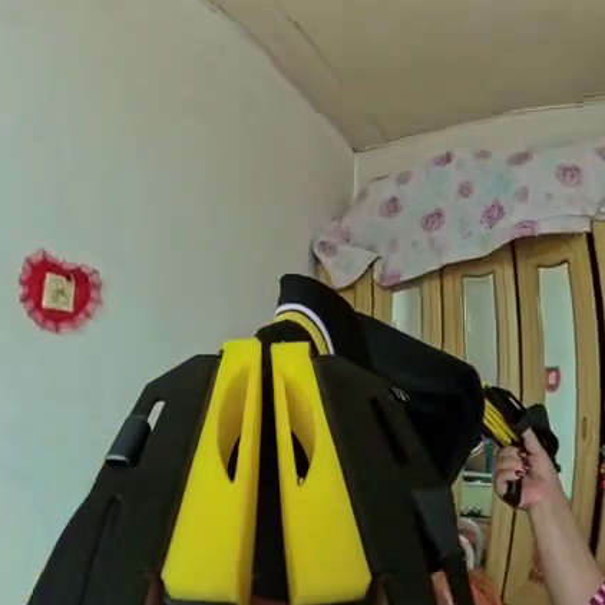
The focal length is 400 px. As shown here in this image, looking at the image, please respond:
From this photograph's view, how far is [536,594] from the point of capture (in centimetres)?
144.6

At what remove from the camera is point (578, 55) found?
2.160 m

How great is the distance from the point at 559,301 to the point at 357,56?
200.0 centimetres

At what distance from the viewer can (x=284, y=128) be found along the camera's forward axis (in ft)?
8.621

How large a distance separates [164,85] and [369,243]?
4.966 feet

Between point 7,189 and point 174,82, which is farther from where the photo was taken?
point 174,82

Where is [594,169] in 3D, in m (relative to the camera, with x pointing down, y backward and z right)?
(-0.697, -1.684, 1.455)

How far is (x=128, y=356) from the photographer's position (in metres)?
1.543

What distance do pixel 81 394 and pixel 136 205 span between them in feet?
2.721

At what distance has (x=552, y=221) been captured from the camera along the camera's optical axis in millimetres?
1767

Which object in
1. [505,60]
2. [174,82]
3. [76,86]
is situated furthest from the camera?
[505,60]

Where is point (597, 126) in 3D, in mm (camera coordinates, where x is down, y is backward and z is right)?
(-1372, -2451, 2211)

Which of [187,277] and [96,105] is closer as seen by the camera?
[96,105]

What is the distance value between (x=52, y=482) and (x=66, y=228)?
947 millimetres

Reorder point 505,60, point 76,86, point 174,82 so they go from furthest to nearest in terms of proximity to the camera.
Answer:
point 505,60 → point 174,82 → point 76,86

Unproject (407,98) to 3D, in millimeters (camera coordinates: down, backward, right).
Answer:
(-1566, -2858, 812)

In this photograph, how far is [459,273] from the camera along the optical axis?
224.9 cm

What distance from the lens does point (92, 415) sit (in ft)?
4.488

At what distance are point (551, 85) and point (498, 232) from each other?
5.286 feet

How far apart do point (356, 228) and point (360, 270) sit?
309mm

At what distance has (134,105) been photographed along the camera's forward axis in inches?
64.78

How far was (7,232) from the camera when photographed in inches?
45.81
